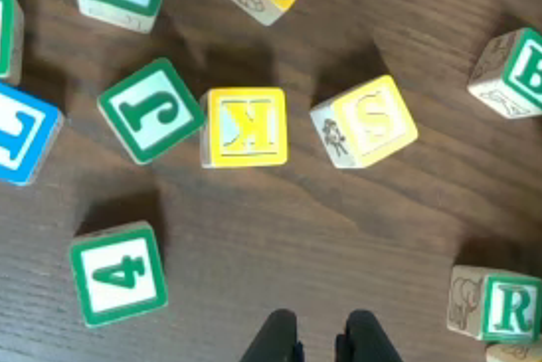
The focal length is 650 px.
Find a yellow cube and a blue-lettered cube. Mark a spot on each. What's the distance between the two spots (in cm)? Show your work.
Yellow cube: pixel (246, 121), depth ≈ 24.9 cm
Blue-lettered cube: pixel (4, 127), depth ≈ 22.3 cm
Difference across the image ≈ 8.1 cm
Depth difference = 24.9 - 22.3 = 2.6 cm
Total distance = sqrt(difference across the image^2 + depth difference^2) = sqrt(8.1^2 + 2.6^2) = 8.5 cm
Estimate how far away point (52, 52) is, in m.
0.259
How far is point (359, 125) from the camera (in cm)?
26.4
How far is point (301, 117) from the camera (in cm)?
28.8
